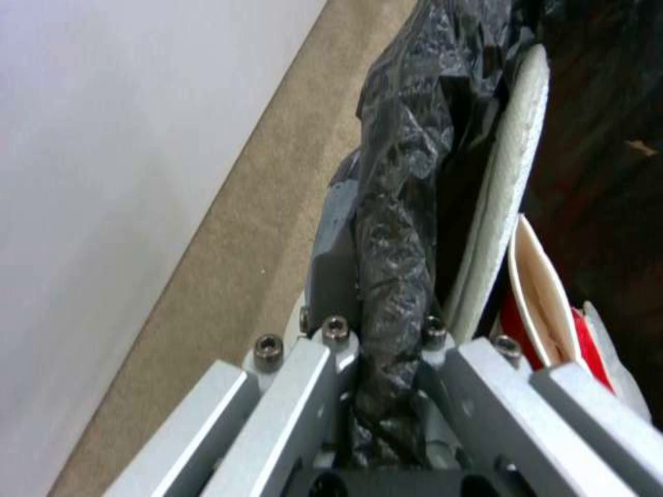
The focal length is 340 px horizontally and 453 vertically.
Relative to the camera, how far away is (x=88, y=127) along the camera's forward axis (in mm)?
311

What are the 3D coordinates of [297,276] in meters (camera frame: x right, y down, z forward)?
(-0.055, 0.036, 0.559)

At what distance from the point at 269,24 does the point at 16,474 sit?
58.5 centimetres

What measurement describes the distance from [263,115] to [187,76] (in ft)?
0.89

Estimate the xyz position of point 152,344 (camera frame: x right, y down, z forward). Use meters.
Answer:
(-0.256, 0.104, 0.484)

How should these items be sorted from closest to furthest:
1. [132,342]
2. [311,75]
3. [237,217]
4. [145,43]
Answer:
[145,43], [132,342], [237,217], [311,75]

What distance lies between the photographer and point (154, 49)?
0.36 metres

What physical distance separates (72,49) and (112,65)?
42mm

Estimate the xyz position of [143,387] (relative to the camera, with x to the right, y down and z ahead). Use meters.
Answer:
(-0.255, 0.143, 0.460)

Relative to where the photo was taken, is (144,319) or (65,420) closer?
(65,420)

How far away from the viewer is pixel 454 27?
12.4cm

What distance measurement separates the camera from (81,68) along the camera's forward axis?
0.29 m

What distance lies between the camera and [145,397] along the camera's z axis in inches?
17.90

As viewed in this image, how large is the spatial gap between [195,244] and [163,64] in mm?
232

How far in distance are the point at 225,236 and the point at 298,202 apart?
13.7 cm

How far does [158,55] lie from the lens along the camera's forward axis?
37.1 centimetres

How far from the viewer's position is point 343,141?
2.297 feet

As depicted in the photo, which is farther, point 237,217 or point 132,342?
point 237,217

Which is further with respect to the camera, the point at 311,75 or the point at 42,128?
the point at 311,75

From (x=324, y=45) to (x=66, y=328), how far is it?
0.70 meters

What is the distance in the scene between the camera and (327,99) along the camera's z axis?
748 mm

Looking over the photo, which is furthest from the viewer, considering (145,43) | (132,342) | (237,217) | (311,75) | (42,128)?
(311,75)

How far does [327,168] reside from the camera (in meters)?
0.66
